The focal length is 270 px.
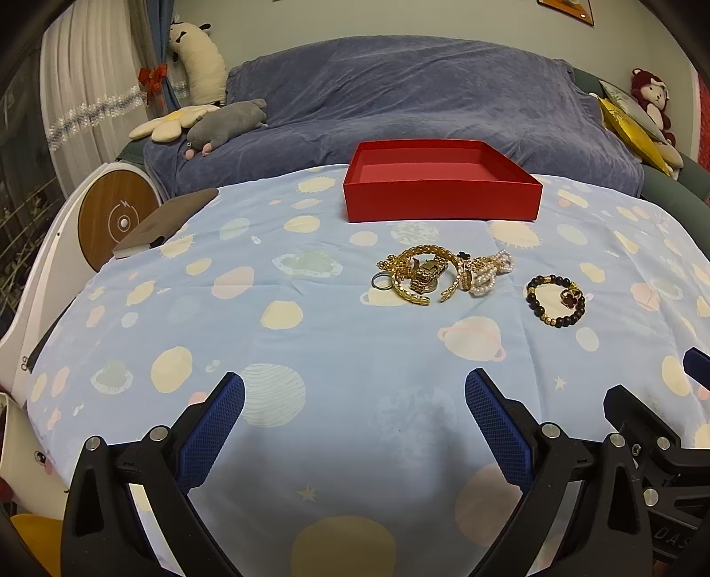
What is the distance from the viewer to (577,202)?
328mm

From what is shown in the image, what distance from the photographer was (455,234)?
0.912 ft

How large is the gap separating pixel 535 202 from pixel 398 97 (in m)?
1.060

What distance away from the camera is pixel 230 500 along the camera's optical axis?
4.37 inches

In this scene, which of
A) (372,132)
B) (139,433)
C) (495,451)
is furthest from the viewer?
(372,132)

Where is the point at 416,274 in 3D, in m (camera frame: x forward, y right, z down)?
(0.222, 0.049, -0.020)

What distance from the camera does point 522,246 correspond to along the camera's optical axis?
251 mm

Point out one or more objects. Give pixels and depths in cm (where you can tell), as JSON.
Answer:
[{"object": "empty red box", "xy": [442, 185], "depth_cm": 27.1}, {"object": "blue-covered sofa", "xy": [422, 102], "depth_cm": 97.0}, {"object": "pearl bracelet", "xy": [488, 275]}, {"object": "dark bead bracelet", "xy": [555, 302]}, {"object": "wooden disc", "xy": [118, 222]}, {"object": "brown notebook", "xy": [167, 222], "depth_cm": 38.6}]

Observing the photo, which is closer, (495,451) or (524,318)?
(495,451)

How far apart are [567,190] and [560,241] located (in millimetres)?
224

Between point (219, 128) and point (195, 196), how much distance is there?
2.488 feet

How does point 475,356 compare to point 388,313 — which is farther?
point 388,313

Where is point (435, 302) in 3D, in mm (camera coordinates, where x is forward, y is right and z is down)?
(208, 62, 4)

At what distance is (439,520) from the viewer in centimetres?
9.8

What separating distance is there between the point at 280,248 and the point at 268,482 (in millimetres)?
231

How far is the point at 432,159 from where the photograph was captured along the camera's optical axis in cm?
45.6

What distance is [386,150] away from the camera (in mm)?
456

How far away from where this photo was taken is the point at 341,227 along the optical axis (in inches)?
12.20
